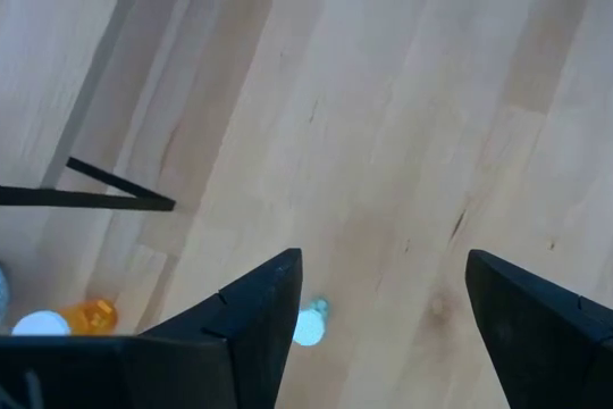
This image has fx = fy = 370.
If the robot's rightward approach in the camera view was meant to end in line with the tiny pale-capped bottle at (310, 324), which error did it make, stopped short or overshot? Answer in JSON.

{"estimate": "overshot"}

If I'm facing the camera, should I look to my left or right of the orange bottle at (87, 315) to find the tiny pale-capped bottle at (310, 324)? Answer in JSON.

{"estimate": "left"}

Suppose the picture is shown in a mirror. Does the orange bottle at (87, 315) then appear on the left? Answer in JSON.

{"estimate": "no"}

